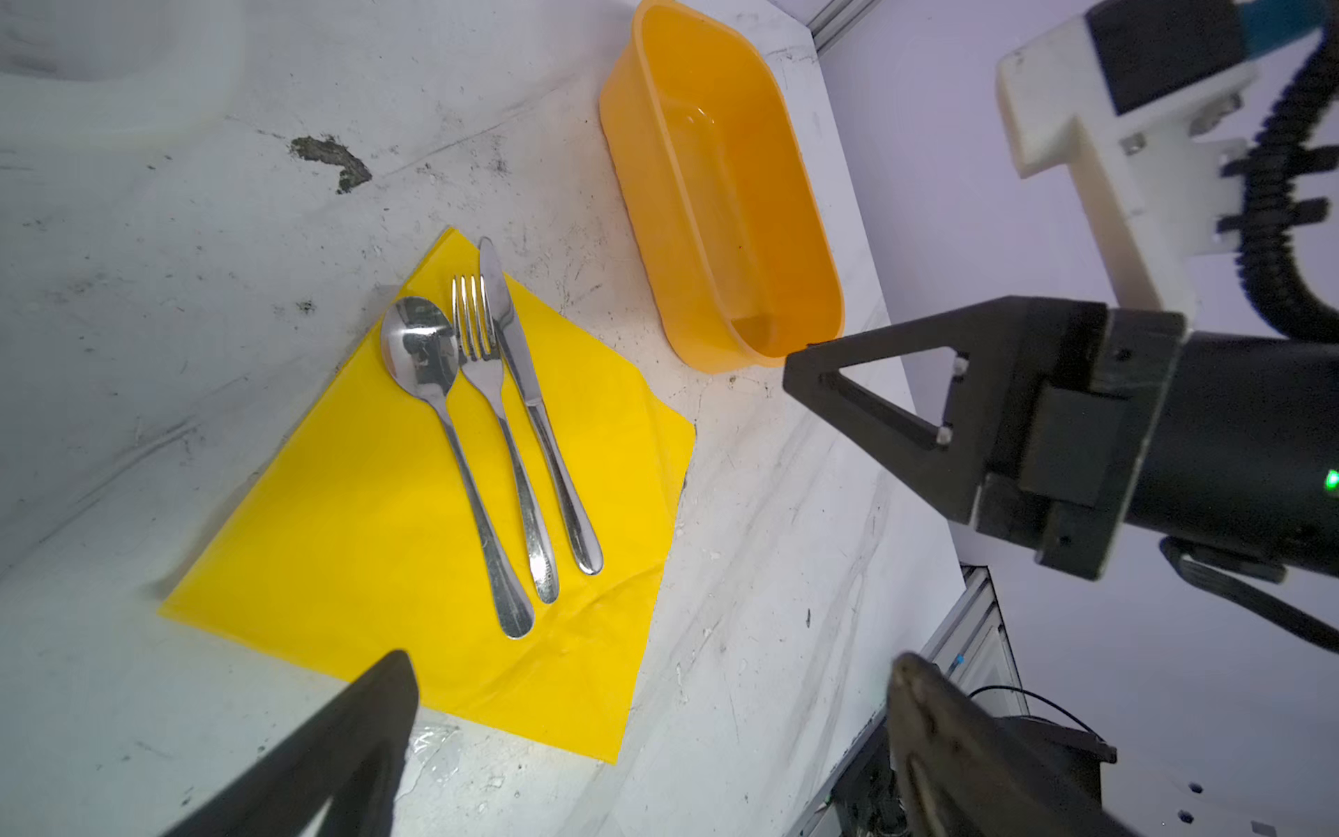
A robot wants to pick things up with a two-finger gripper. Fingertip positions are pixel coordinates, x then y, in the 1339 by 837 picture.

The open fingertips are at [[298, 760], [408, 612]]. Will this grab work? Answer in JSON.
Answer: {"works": false, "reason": "misses"}

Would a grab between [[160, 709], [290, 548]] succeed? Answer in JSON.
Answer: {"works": true}

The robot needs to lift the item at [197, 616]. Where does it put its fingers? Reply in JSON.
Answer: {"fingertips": [[208, 674], [272, 588]]}

